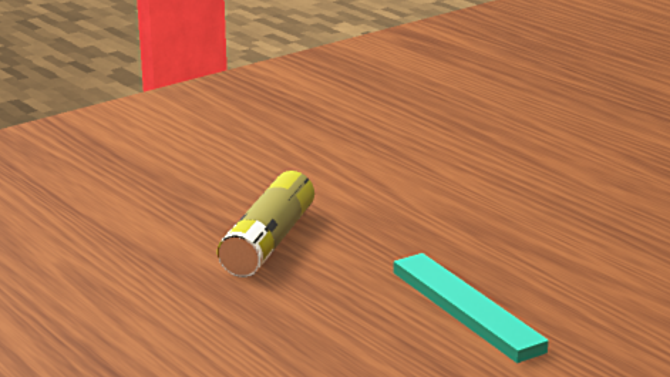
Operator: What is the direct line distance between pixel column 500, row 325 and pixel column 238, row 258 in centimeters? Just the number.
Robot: 10.7
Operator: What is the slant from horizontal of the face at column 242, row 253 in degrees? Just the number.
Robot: 90
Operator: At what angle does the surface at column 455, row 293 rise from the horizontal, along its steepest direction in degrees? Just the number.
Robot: 1
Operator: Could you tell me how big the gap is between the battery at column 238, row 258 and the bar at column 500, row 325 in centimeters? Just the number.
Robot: 4.7
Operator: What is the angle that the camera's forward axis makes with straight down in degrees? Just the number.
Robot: 66
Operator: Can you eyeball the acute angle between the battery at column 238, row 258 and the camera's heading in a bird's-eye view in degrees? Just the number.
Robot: 18
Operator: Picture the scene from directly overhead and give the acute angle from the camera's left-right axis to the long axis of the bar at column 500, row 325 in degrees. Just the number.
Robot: 59
